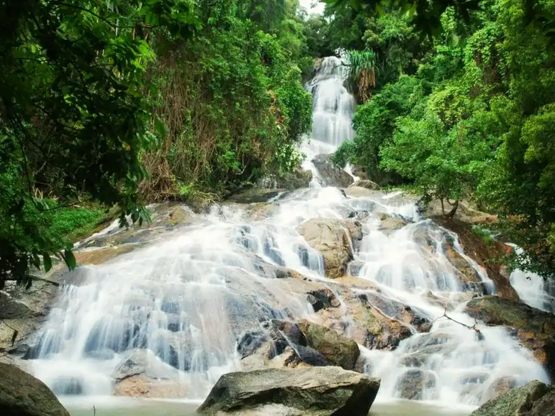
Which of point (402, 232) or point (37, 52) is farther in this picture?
point (402, 232)

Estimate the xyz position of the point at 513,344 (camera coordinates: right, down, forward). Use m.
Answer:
(3.70, 2.14, 7.93)

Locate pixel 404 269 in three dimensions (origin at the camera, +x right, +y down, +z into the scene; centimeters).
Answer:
(288, 140, 1147)

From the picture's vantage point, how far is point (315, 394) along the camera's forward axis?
16.5 feet

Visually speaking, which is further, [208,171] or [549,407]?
[208,171]

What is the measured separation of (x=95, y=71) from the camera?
8.51 ft

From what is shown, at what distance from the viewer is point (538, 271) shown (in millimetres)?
8434

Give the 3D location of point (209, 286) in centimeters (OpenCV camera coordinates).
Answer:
(-118, 137, 882)

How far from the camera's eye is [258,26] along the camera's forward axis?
61.3ft

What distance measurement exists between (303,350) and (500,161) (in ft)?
15.1

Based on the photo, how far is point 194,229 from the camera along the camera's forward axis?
12435mm

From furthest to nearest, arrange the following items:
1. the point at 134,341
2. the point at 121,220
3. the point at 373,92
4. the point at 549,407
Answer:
the point at 373,92
the point at 134,341
the point at 549,407
the point at 121,220

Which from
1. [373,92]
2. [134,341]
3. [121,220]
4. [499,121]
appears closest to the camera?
[121,220]

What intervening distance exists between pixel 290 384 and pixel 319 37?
28741mm

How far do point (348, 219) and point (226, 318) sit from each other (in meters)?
7.00

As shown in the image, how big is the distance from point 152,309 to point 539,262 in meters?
6.42

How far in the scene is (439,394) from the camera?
22.4ft

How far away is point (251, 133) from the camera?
16040 mm

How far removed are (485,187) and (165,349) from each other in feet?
19.3

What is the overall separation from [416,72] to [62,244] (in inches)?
879

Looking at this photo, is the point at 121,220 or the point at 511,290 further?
the point at 511,290

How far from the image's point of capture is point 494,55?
15.7 meters

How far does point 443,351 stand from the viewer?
25.3 ft
